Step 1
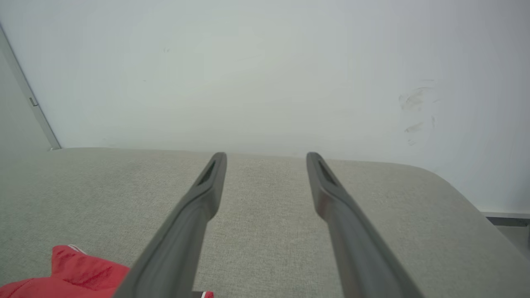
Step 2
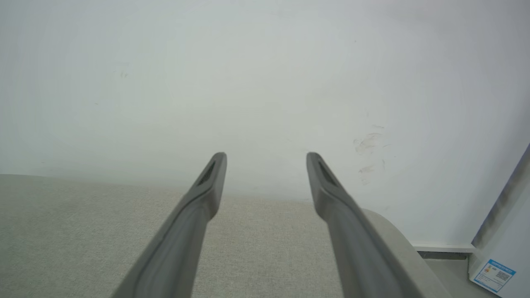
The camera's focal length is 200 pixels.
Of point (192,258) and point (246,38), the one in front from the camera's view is point (192,258).
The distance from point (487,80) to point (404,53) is 26.8 cm.
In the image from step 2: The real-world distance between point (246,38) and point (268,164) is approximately 36.8 cm.
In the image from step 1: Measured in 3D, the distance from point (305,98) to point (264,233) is 44.4 cm.
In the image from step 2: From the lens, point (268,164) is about 65.1 cm away.
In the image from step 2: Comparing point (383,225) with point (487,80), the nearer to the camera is point (383,225).
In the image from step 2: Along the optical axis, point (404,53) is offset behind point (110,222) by 16.6 cm.
